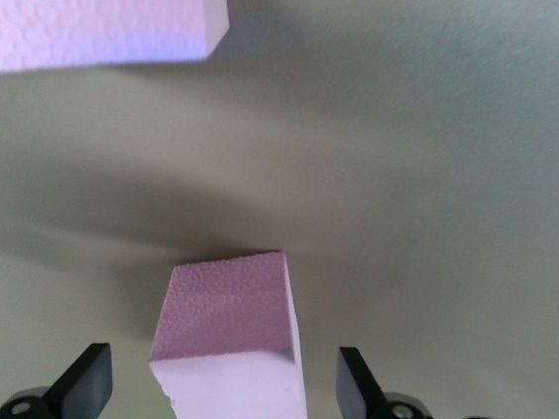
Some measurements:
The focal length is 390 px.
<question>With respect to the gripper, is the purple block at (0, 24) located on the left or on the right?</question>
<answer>Left.</answer>
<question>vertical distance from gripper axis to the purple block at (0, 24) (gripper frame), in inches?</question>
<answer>Up: 4 inches.</answer>
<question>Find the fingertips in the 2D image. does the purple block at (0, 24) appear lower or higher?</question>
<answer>Higher.</answer>
